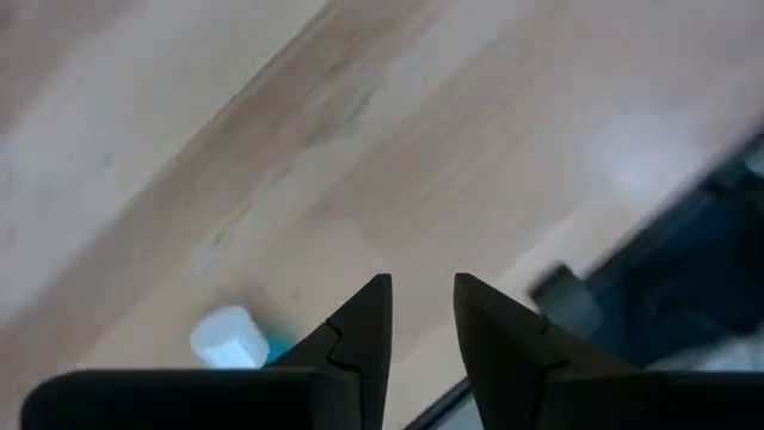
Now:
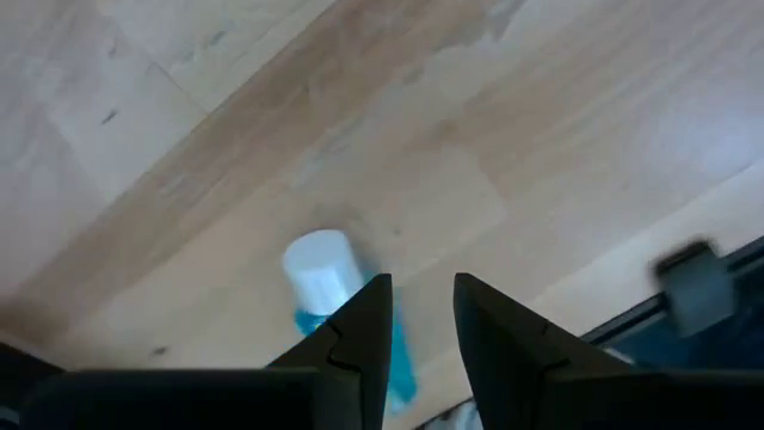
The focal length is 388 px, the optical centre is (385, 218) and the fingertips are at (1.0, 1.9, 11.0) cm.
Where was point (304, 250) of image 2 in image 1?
[210, 327]
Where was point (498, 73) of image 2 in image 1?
[356, 160]
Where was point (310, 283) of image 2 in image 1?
[219, 356]
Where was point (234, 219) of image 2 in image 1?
[139, 312]
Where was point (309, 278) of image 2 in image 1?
[219, 353]
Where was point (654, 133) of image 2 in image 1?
[488, 194]
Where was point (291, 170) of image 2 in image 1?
[190, 259]
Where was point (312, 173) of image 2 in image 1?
[210, 260]
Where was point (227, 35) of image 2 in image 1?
[116, 156]
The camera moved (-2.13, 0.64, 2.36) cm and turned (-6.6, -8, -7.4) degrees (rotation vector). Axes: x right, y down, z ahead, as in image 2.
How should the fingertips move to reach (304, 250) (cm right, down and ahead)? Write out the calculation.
Same point in image 1: (210, 327)
Lens distortion: small
With the camera's turn undone = (210, 327) rotated by (6.6, 8, 7.4) degrees = (266, 258)
Parallax in x = 266 − 304 = -38 px
Pixels from centre = 266 − 385 = -119 px
Depth = (focal length × move right − pixels from centre × move ahead) / parallax = (388 × (-2.13) − (-119) × 2.36) / (-38) = (-826.44 − (-280.84)) / (-38) = -545.6 / (-38) = 14.4 cm
Right of the camera = (x − centre x) × depth / focal length = (304 − 385) × 14.4 / 388 = -3.0 cm
Down from the camera = (y − centre y) × depth / focal length = (250 − 218) × 14.4 / 388 = 1.2 cm
Offset = (right, down, depth) − fingertips = (-3.0, 1.2, 14.4) − (1.0, 1.9, 11.0) = (-4.0, -0.7, 3.4) cm
If I closed now, would that point be between the fingertips? no
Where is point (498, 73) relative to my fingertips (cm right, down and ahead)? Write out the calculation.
Same point in image 1: (356, 160)
Lens distortion: small
With the camera's turn undone = (356, 160) rotated by (6.6, 8, 7.4) degrees = (421, 113)
Parallax in x = 421 − 498 = -77 px
Pixels from centre = 421 − 385 = 36 px
Depth = (focal length × move right − pixels from centre × move ahead) / parallax = (388 × (-2.13) − 36 × 2.36) / (-77) = (-826.44 − 84.96) / (-77) = -911.4 / (-77) = 11.8 cm
Right of the camera = (x − centre x) × depth / focal length = (498 − 385) × 11.8 / 388 = 3.4 cm
Down from the camera = (y − centre y) × depth / focal length = (73 − 218) × 11.8 / 388 = -4.4 cm
Offset = (right, down, depth) − fingertips = (3.4, -4.4, 11.8) − (1.0, 1.9, 11.0) = (2.4, -6.3, 0.8) cm
If I closed now, would that point be between the fingertips? no
